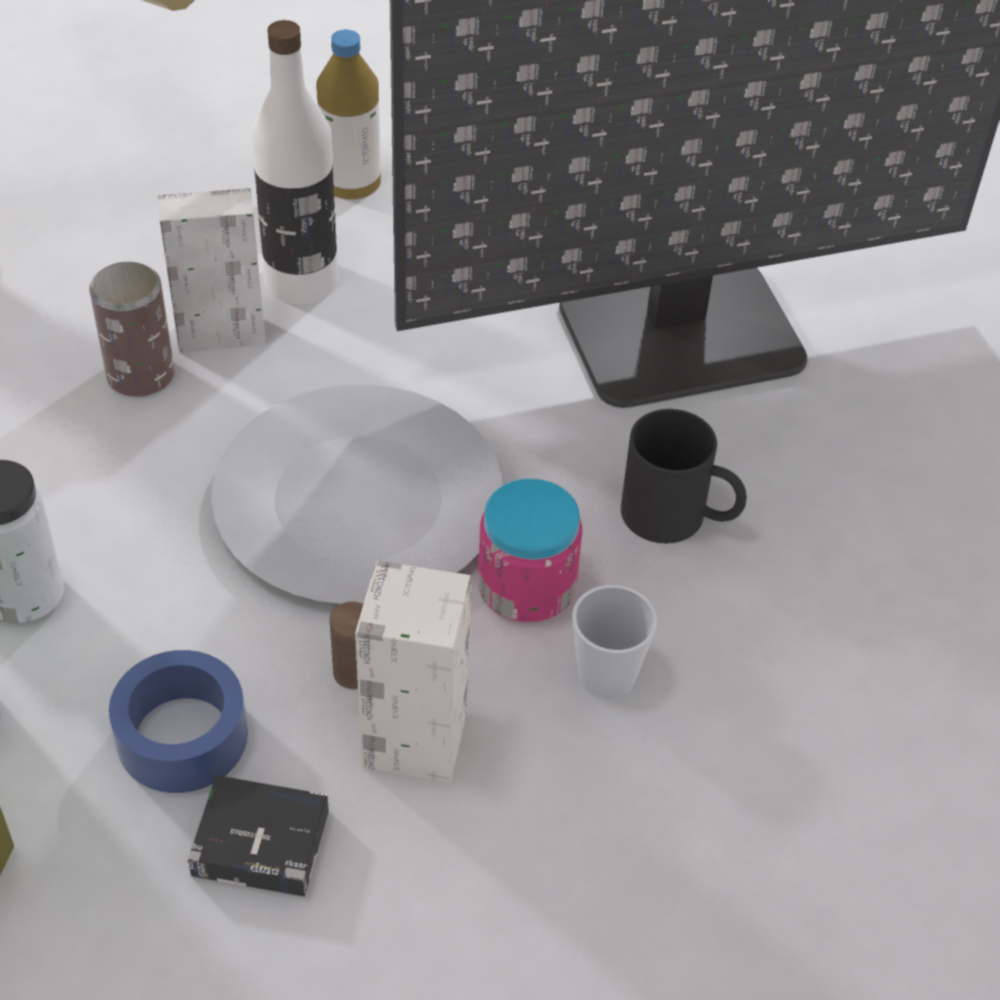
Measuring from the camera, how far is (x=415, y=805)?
55.00 inches

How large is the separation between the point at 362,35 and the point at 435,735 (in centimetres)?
103.9

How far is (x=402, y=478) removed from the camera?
5.312 feet

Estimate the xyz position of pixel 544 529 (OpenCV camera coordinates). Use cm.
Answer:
(3.7, 2.5, 145.7)

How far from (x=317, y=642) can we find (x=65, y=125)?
0.779m

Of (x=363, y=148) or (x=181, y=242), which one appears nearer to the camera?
(x=181, y=242)

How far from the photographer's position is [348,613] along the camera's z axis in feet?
4.672

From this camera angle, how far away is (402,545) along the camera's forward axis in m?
1.567

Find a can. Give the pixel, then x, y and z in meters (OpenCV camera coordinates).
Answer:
(132, 328), at (-0.339, -0.158, 1.608)

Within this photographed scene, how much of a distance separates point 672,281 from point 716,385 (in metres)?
0.110

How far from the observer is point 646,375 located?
1.709 m

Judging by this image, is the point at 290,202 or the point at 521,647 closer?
the point at 521,647

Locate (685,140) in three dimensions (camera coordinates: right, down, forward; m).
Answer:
(0.167, -0.323, 1.564)

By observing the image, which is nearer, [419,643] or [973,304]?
[419,643]

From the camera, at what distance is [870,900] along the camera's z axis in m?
1.355

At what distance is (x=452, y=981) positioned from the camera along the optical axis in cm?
130.0

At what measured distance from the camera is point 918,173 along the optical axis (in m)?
1.681

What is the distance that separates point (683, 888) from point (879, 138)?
2.391 feet
